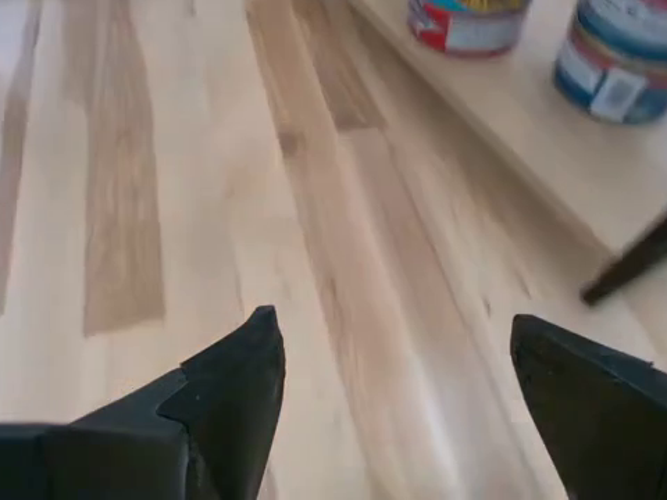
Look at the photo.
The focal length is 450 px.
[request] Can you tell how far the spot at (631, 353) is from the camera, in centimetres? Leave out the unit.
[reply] 23.9
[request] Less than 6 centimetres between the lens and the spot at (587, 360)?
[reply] No.
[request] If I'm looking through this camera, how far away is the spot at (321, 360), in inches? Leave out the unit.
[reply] 9.7
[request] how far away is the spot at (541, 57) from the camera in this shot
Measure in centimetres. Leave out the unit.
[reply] 30.1
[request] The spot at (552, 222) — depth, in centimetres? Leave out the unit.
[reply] 28.6
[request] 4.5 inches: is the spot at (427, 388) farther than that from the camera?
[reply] Yes.
